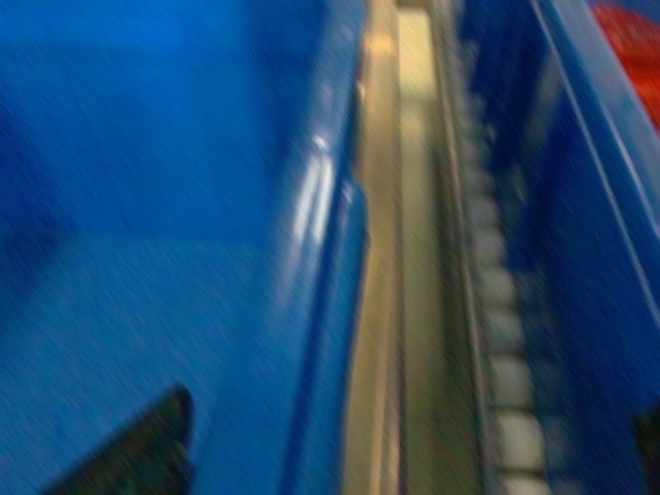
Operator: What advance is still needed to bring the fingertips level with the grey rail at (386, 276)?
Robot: 21.1 centimeters.
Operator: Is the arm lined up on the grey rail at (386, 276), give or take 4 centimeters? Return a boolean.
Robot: False
